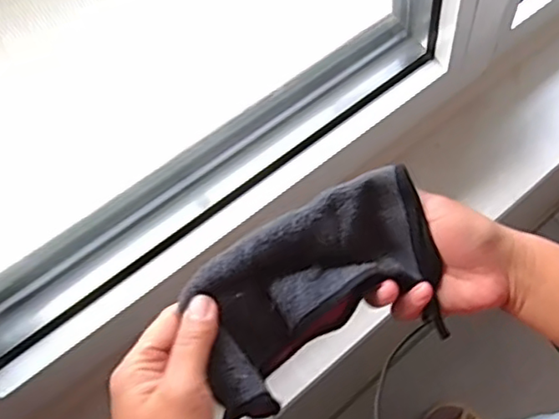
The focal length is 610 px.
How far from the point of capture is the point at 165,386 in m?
0.363

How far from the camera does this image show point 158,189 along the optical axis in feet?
2.031

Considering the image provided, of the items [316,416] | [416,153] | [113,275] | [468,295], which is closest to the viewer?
[468,295]

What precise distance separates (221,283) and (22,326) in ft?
0.768

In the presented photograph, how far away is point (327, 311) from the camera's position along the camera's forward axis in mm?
420

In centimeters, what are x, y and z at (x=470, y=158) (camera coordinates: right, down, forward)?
(23.4, -6.1, 71.3)

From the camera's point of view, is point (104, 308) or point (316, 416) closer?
point (104, 308)

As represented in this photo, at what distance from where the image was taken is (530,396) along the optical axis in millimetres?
1312

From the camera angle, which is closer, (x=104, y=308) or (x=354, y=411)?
(x=104, y=308)

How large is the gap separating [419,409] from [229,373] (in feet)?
3.841

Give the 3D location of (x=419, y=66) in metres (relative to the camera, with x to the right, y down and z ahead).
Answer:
(0.141, -0.144, 0.589)

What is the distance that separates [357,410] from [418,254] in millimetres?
1063

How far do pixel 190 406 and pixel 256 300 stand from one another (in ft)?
0.239

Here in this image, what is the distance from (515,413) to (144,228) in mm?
1065

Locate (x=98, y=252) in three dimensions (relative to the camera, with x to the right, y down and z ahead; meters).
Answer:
(-0.150, 0.034, 0.598)

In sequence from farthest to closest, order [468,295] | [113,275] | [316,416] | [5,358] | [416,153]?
[316,416] → [416,153] → [113,275] → [5,358] → [468,295]

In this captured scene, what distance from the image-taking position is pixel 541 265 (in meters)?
0.398

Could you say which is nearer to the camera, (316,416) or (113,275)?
(113,275)

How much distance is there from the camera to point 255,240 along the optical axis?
1.315 ft

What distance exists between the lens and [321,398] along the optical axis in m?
1.390

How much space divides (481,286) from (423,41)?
0.272 metres

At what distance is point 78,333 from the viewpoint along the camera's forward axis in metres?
0.570

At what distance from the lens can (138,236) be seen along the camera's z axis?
61.0 cm
